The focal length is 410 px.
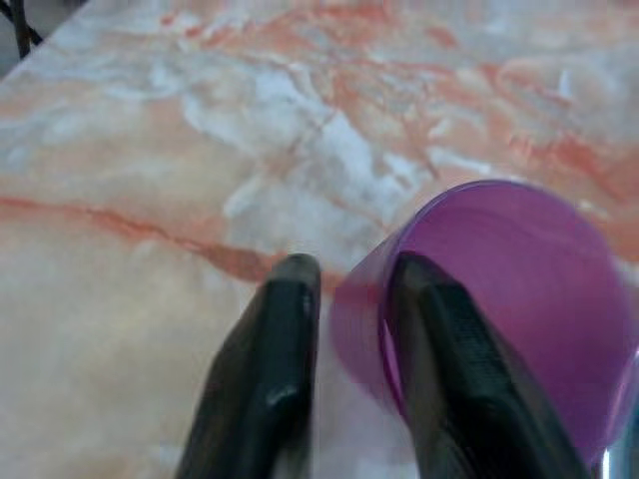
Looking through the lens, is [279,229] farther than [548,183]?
No

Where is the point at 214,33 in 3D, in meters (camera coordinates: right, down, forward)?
(-0.074, -0.143, 0.277)

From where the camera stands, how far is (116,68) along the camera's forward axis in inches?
9.90

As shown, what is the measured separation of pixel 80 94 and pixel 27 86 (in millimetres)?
31

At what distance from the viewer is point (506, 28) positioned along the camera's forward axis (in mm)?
309

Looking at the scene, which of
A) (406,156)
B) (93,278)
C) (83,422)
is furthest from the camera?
(406,156)

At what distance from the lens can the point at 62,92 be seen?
0.237 meters

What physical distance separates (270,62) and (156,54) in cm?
7.4

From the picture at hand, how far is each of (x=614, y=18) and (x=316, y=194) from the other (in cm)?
30.8

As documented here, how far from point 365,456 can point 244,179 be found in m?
0.143

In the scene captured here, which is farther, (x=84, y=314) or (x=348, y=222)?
(x=348, y=222)

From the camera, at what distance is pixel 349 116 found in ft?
0.806

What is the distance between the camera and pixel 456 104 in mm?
260

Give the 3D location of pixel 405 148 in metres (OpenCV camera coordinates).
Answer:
(0.049, -0.054, 0.236)

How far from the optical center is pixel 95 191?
205 mm

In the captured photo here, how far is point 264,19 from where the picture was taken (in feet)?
0.948

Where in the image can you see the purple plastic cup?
[519,300]

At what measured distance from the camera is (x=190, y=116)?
23.5 centimetres
